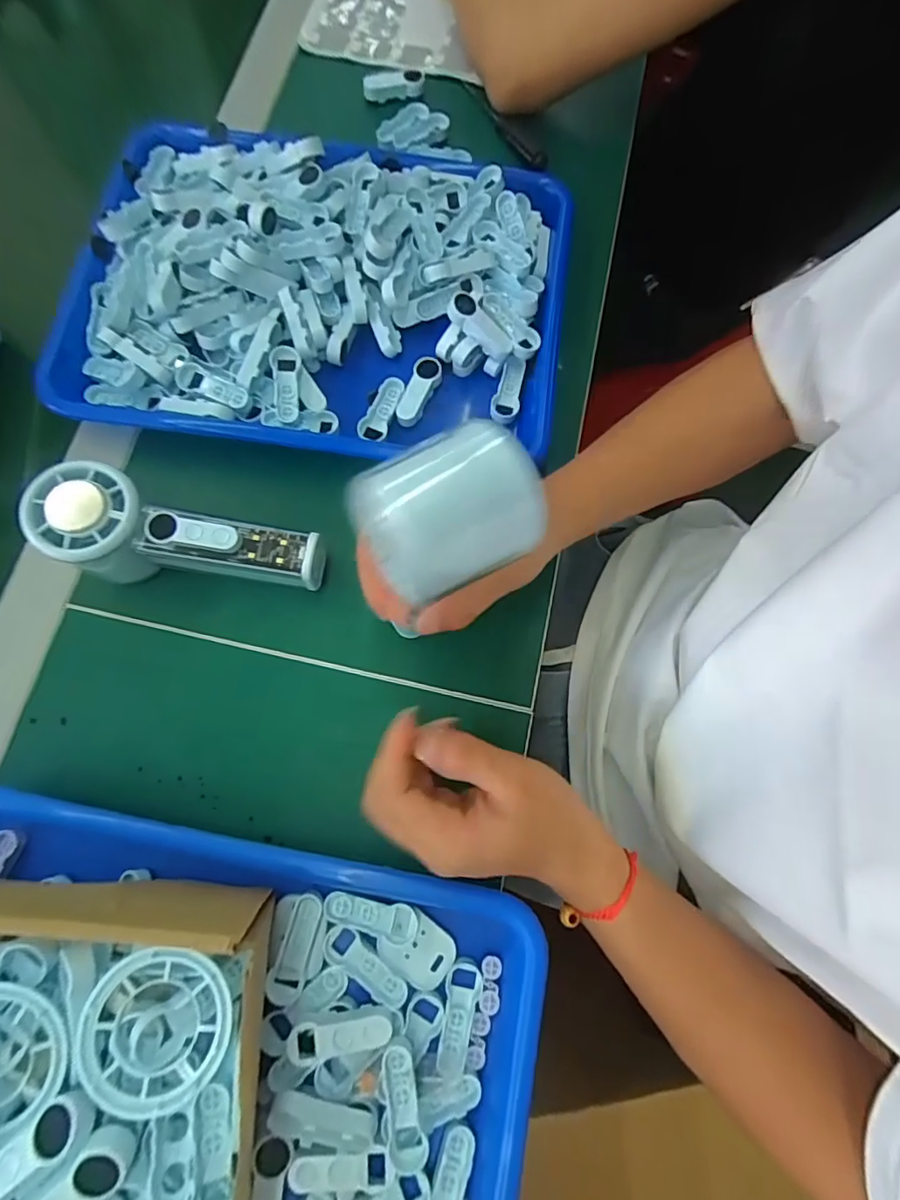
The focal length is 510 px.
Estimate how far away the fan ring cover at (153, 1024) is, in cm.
20.8
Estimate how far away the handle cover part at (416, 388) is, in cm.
34.7
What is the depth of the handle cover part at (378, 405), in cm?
34.7
